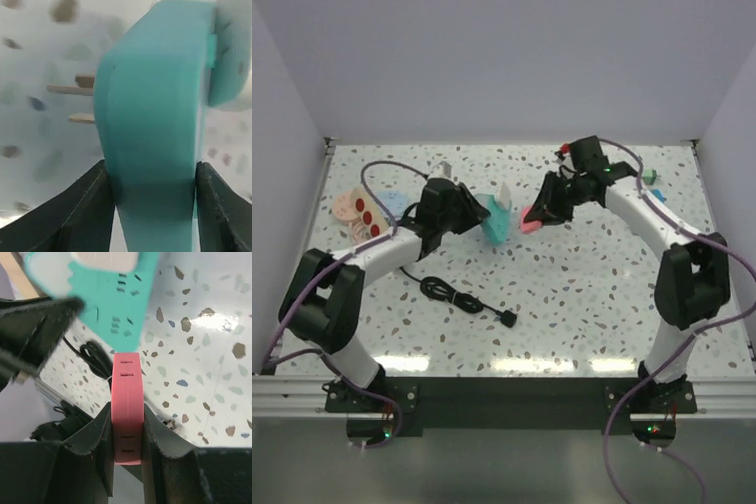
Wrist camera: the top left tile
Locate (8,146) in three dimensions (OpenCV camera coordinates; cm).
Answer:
(-6.7, 1.2, 22.6)

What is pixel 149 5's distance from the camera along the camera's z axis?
0.27 meters

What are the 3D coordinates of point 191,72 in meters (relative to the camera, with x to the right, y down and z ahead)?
(0.019, -0.015, 0.104)

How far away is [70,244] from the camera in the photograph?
0.08 m

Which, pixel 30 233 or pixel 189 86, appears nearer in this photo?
pixel 30 233

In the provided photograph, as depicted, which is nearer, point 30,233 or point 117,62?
point 30,233

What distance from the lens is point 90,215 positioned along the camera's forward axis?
0.10m

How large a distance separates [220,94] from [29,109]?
4.83 inches

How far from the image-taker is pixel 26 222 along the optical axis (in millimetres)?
92

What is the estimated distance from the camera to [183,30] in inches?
5.21

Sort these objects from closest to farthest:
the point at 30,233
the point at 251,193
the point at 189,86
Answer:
the point at 30,233 → the point at 189,86 → the point at 251,193

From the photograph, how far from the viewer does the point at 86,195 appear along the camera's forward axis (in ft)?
0.36

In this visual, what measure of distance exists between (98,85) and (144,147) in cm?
2.4

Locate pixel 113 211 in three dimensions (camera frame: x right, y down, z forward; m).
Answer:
(-0.004, 0.032, 0.142)

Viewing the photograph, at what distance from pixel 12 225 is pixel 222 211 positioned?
0.05 meters

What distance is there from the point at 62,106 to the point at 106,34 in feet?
0.19

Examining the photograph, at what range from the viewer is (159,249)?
0.16 meters

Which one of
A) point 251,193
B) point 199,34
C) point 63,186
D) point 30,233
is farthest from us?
point 251,193

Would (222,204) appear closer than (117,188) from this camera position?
Yes

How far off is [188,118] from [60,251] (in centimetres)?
5.1

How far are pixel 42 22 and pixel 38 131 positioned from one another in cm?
6.6

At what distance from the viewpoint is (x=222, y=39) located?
15.8 centimetres

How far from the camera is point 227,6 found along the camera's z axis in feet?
0.53
